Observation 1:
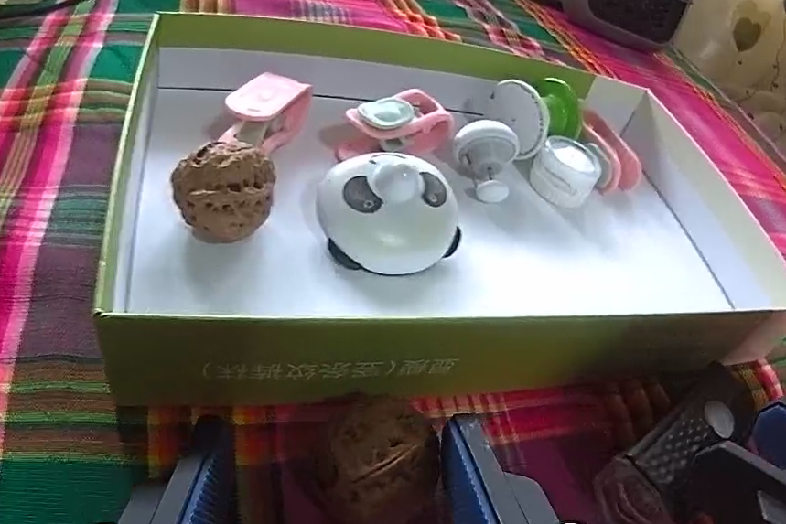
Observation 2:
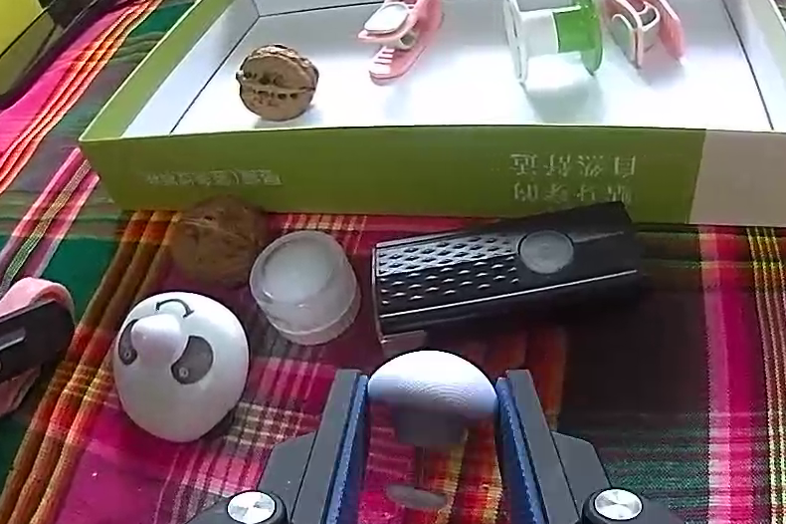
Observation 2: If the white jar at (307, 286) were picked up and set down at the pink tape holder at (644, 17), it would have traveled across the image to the right.
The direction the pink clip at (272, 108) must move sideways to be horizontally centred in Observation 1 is right.
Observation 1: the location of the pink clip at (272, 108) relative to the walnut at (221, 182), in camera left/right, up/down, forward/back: 0.010 m right, 0.030 m up and 0.028 m forward
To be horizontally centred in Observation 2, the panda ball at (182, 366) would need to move right.
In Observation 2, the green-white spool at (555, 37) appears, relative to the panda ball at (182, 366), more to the right.
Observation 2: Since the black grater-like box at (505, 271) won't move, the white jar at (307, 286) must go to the right in the image to meet it.
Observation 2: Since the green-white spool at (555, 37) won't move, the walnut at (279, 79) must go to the right in the image to meet it.
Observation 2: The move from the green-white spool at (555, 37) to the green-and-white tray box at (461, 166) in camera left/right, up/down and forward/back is 0.037 m left, 0.052 m down and 0.040 m back.
